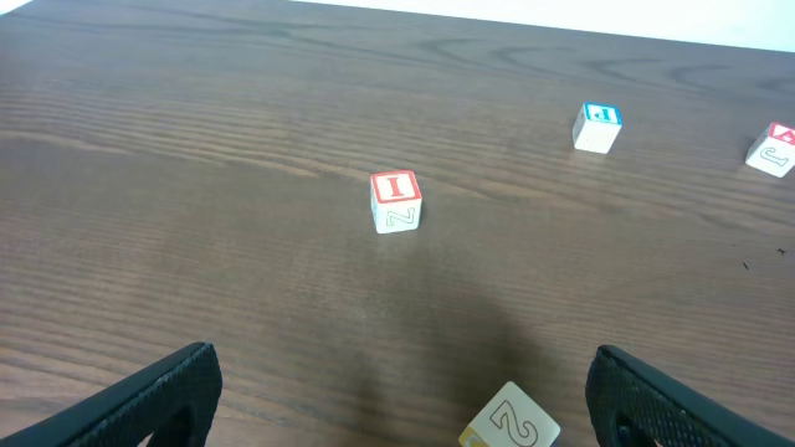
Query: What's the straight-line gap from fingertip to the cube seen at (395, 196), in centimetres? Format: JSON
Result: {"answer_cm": 17.8}
